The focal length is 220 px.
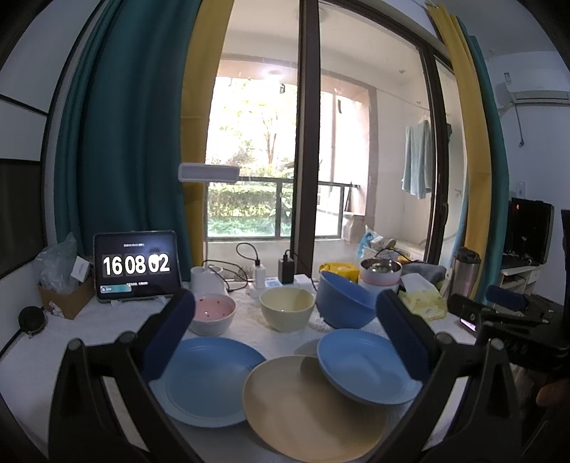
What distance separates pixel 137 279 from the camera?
18.19 inches

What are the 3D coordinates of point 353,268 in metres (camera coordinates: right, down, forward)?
(0.215, 0.118, 0.641)

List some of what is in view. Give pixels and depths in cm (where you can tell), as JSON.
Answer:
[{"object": "big blue bowl", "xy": [342, 302], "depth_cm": 37.3}, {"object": "cream bowl", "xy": [286, 308]}, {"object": "pink bowl", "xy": [214, 313], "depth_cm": 45.2}, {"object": "tan plate", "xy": [302, 409], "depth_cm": 23.1}, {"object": "deeper blue plate", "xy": [359, 365], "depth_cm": 29.9}, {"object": "tablet clock", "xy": [134, 266], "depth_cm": 46.8}]

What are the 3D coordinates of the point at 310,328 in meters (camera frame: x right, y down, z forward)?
(0.058, 0.216, 0.446)

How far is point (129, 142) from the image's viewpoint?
0.45 m

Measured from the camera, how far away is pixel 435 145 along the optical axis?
94.3 cm

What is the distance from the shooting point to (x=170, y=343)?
0.251ft

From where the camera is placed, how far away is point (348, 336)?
354 mm

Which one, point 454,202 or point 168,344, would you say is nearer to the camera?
point 168,344

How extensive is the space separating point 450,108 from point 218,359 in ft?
8.70

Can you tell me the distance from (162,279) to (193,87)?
525mm

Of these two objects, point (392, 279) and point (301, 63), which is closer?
point (392, 279)

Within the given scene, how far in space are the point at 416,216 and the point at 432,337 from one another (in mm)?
2738

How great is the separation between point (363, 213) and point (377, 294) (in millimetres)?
1929

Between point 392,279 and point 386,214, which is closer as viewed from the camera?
point 392,279

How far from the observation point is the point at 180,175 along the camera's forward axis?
0.47 meters

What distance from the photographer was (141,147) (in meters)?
0.47

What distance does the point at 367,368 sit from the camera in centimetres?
29.4
